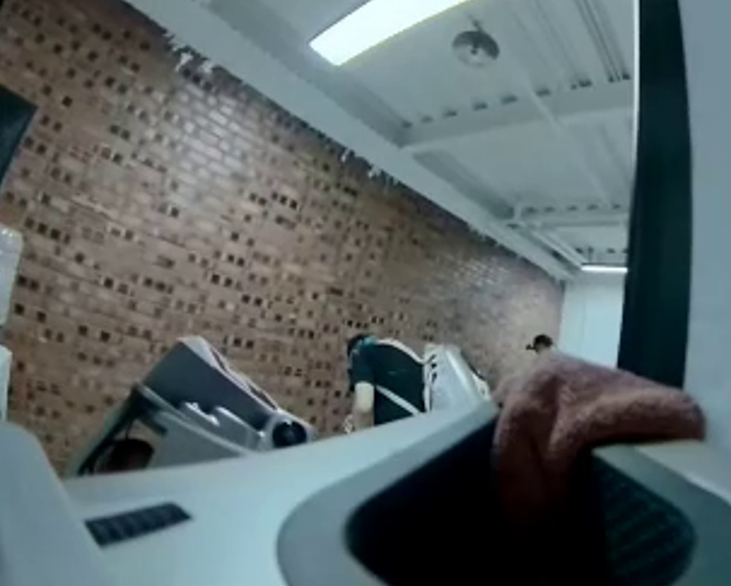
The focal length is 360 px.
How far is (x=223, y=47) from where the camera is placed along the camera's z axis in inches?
71.80

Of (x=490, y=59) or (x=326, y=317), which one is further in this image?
(x=326, y=317)

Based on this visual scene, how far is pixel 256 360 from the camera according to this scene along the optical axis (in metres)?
2.26

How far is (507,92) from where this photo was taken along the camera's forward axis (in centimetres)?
184.5

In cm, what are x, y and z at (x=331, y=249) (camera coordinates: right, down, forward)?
(-22.0, -27.4, 245.2)

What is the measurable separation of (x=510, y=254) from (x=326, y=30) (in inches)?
117.53

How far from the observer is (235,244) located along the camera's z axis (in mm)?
2105

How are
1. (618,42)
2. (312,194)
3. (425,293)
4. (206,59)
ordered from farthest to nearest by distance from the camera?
(425,293), (312,194), (206,59), (618,42)

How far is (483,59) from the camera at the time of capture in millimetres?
1207

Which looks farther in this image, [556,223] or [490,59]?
[556,223]

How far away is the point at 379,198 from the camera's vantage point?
103.37 inches

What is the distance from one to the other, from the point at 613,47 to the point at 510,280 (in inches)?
110.02

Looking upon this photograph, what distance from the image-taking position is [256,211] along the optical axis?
2.15 meters

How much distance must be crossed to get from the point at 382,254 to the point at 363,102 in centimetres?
108.0

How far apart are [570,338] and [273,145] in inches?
157.05

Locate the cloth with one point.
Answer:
[565, 420]

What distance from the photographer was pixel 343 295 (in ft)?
8.38

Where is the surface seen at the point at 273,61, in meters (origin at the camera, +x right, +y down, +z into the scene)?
(-0.631, -1.302, 2.006)
